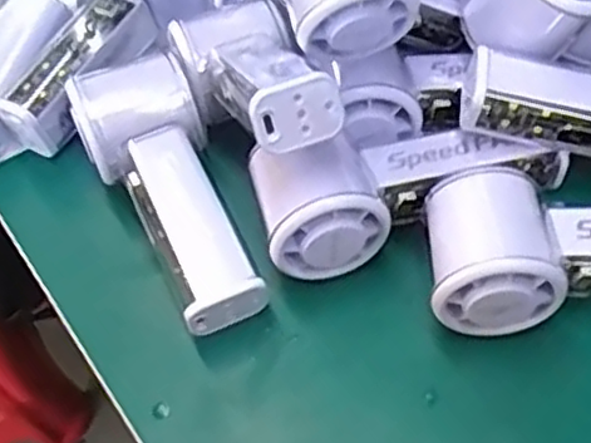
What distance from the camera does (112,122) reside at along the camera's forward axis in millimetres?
406

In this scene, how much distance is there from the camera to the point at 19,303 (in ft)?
3.361

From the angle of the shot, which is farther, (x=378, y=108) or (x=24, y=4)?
(x=24, y=4)

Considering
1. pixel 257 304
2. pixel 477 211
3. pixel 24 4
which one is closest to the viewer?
pixel 477 211

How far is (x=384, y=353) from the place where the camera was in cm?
37.4

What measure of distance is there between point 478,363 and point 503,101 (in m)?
0.122

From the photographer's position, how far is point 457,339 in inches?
14.65

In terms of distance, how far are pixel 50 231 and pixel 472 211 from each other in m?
0.239

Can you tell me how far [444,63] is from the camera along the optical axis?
0.423 m

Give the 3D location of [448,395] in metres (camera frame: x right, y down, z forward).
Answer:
(0.069, 0.078, 0.358)

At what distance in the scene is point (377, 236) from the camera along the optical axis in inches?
15.02

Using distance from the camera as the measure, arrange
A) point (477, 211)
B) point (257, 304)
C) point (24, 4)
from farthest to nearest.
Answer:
point (24, 4) > point (257, 304) > point (477, 211)

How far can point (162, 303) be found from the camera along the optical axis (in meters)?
0.403

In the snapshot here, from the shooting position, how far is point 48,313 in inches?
42.21

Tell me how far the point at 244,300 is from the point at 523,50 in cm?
18.5

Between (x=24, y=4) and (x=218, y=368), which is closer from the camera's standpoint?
(x=218, y=368)

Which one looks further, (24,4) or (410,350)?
(24,4)

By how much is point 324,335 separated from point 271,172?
81 mm

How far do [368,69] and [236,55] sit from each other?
0.270 ft

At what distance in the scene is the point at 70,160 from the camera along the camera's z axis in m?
0.461

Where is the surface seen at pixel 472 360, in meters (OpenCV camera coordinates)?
(0.081, 0.064, 0.367)

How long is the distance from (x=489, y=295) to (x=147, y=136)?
186 mm

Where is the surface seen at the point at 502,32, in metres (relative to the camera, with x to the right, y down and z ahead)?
(0.102, -0.093, 0.396)
